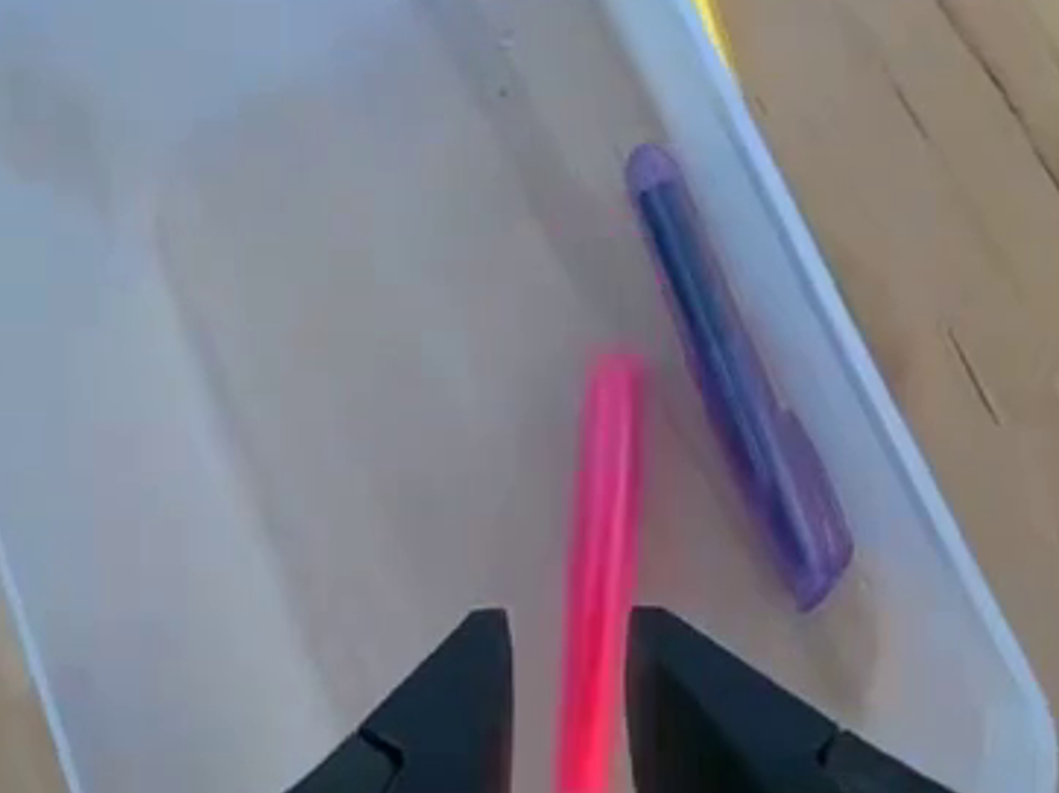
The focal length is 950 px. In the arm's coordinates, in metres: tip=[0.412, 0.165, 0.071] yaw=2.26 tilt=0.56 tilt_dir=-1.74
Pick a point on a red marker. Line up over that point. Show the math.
Red marker: pixel (601, 572)
Where the gripper would land: (689, 608)
Gap right in the picture: about -0.015 m
Gap up in the picture: about 0.006 m
Picture right, in the arm's axes = (cos(yaw), sin(yaw)) = (cos(2.26), sin(2.26)) = (-0.636, 0.772)
Picture up, in the arm's axes = (-sin(yaw), cos(yaw)) = (-0.772, -0.636)
Move = gap right * picture right + gap up * picture up = -0.015 * (-0.636, 0.772) + 0.006 * (-0.772, -0.636) = (0.005, -0.015) m
New position = tip + move = (0.412, 0.165) + (0.005, -0.015) = (0.417, 0.150) m
Distance to move = sqrt(0.005^2 + (-0.015)^2) = 0.016 m
Lined up before the move (within 0.02 m)? 0.016 < 0.02, so yes
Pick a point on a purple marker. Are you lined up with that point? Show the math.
Purple marker: pixel (770, 452)
Where the gripper would land: (689, 608)
Gap right in the picture: about 0.015 m
Gap up in the picture: about 0.028 m
Picture right, in the arm's axes = (cos(yaw), sin(yaw)) = (cos(2.26), sin(2.26)) = (-0.636, 0.772)
Picture up, in the arm's axes = (-sin(yaw), cos(yaw)) = (-0.772, -0.636)
Move = gap right * picture right + gap up * picture up = 0.015 * (-0.636, 0.772) + 0.028 * (-0.772, -0.636) = (-0.031, -0.006) m
New position = tip + move = (0.412, 0.165) + (-0.031, -0.006) = (0.381, 0.159) m
Distance to move = sqrt((-0.031)^2 + (-0.006)^2) = 0.032 m
Lined up (within 0.02 m)? 0.032 >= 0.02, so no
